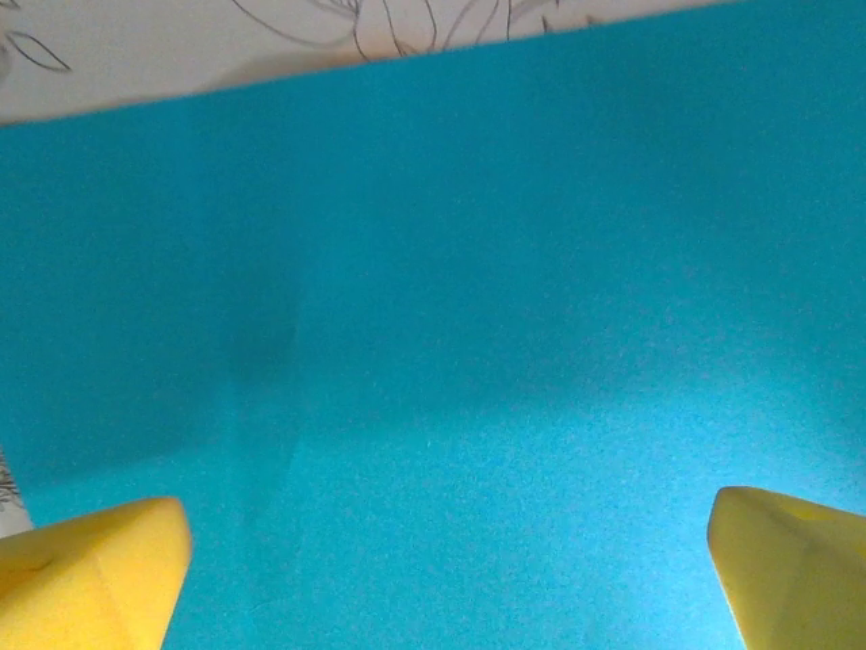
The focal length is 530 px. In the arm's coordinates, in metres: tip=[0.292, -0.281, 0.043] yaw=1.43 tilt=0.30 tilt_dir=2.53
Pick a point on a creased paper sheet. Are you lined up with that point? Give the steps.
Creased paper sheet: pixel (76, 54)
Where the gripper would land: (430, 456)
Gap right in the picture ≈ -0.062 m
Gap up in the picture ≈ 0.084 m
Picture right, in the arm's axes = (cos(yaw), sin(yaw)) = (cos(1.43), sin(1.43)) = (0.140, 0.990)
Picture up, in the arm's axes = (-sin(yaw), cos(yaw)) = (-0.990, 0.140)
Move = gap right × picture right + gap up × picture up = -0.062 × (0.140, 0.990) + 0.084 × (-0.990, 0.140) = (-0.092, -0.050) m
New position = tip + move = (0.292, -0.281) + (-0.092, -0.050) = (0.200, -0.331) m
Length of the move = √((-0.092)² + (-0.050)²) = 0.105 m
Lined up (within 0.02 m)? 0.105 ≥ 0.02, so no
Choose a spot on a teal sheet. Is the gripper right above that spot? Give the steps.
Teal sheet: pixel (447, 325)
Where the gripper would land: (430, 456)
Gap right in the picture ≈ 0.005 m
Gap up in the picture ≈ 0.031 m
Picture right, in the arm's axes = (cos(yaw), sin(yaw)) = (cos(1.43), sin(1.43)) = (0.140, 0.990)
Picture up, in the arm's axes = (-sin(yaw), cos(yaw)) = (-0.990, 0.140)
Move = gap right × picture right + gap up × picture up = 0.005 × (0.140, 0.990) + 0.031 × (-0.990, 0.140) = (-0.030, 0.009) m
New position = tip + move = (0.292, -0.281) + (-0.030, 0.009) = (0.262, -0.272) m
Length of the move = √((-0.030)² + 0.009²) = 0.031 m
Lined up (within 0.02 m)? 0.031 ≥ 0.02, so no
